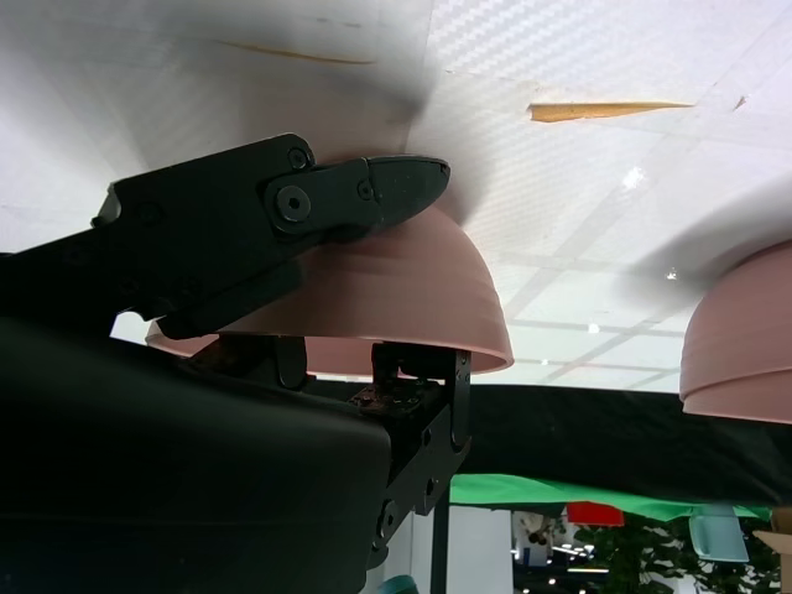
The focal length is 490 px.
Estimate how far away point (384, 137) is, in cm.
15.3
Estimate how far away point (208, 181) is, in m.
0.082
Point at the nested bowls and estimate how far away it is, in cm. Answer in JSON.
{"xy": [743, 348], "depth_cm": 19.2}
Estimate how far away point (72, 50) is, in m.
0.123
